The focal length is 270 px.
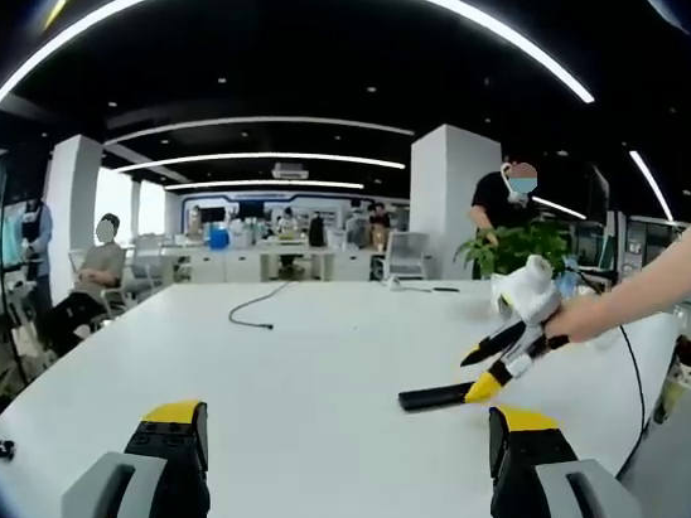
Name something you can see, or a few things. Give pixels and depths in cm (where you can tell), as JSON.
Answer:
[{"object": "potted plant", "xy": [523, 247], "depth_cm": 65.3}, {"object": "loose black cable", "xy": [269, 327]}, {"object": "thin cord", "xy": [636, 366]}]

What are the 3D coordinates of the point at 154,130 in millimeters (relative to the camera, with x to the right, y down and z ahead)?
(-2729, -1885, 2762)

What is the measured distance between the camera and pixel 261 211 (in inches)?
192.87

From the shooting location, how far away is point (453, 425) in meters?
0.276

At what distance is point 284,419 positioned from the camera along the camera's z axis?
0.293 m

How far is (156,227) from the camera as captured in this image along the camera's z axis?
462.9cm

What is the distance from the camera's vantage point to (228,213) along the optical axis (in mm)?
4697

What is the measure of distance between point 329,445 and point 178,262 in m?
2.877

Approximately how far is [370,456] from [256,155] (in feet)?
16.291

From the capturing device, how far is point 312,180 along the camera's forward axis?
4951 mm

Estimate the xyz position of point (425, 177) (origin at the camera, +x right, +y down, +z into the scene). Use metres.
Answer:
(1.077, -1.123, 3.399)

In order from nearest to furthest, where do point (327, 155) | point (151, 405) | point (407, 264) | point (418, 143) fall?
point (151, 405) < point (407, 264) < point (418, 143) < point (327, 155)

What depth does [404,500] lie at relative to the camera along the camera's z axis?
0.166m

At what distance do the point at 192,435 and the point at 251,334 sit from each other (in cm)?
53.8

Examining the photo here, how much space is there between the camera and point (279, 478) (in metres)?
0.193

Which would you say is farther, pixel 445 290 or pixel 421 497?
pixel 445 290

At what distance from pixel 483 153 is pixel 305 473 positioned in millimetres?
3612

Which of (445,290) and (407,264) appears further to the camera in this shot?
(407,264)
